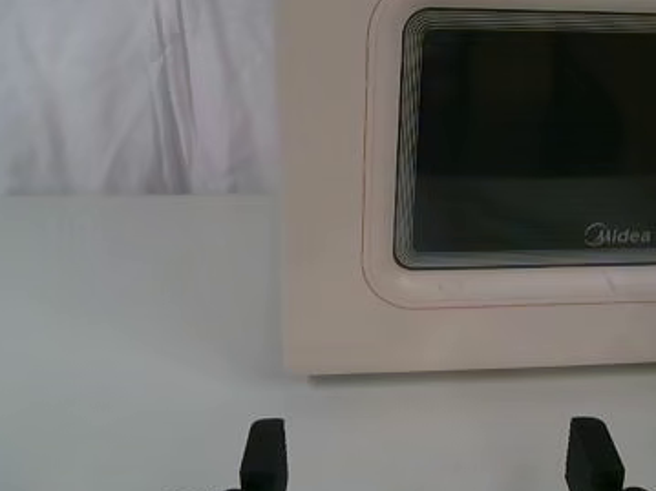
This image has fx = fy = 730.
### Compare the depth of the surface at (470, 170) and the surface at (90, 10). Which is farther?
the surface at (90, 10)

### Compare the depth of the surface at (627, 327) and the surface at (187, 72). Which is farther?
the surface at (187, 72)

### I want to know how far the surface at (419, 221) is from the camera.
35.4 centimeters

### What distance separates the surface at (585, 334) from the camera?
38.3 centimeters

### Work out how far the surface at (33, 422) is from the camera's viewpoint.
38.5 centimeters

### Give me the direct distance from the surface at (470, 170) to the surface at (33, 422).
25.4 centimeters

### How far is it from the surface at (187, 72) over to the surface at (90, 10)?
9.7 centimeters

